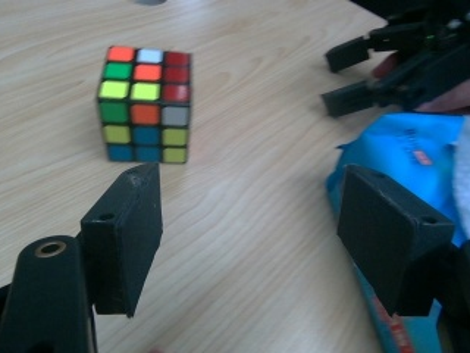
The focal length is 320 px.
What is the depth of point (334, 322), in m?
0.18
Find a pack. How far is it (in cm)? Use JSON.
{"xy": [395, 150], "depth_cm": 18.0}
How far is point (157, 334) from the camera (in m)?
0.16
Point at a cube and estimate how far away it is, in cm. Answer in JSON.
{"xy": [144, 103], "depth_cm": 18.7}
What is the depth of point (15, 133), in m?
0.23
